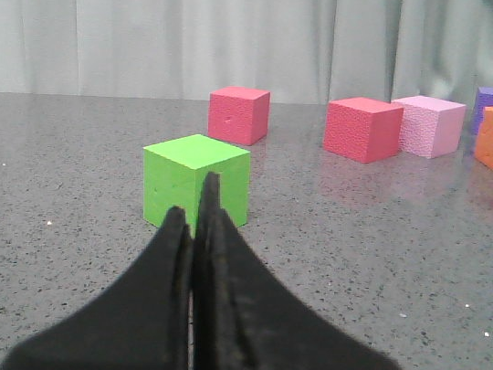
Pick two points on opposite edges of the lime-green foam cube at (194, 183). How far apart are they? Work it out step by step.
Real size ≈ 8.1 cm
Endpoints: (144, 183), (248, 183)
Size in the image = 248 - 144 = 104 px
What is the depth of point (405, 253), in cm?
32.8
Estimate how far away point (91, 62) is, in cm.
77.8
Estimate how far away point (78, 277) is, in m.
0.29
